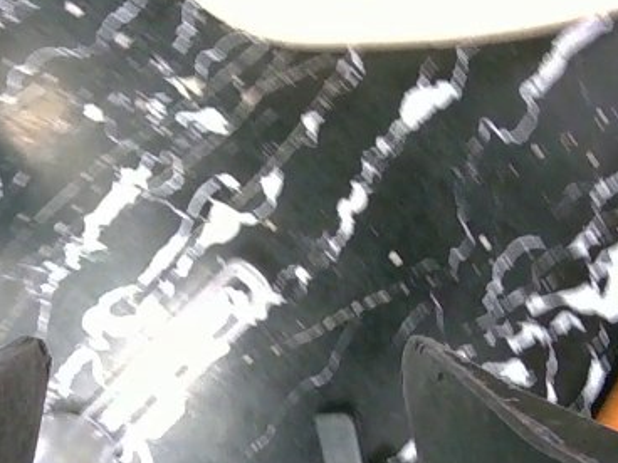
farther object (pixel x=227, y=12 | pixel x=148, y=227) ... Pixel x=148, y=227.
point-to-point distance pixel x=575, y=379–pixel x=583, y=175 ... 0.099 m.
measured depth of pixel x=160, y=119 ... 0.309 m.
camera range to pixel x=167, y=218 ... 0.311 m.
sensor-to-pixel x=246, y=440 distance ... 0.320 m.
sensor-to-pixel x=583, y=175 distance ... 0.326 m.
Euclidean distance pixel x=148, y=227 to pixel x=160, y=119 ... 0.051 m.
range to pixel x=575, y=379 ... 0.332 m.
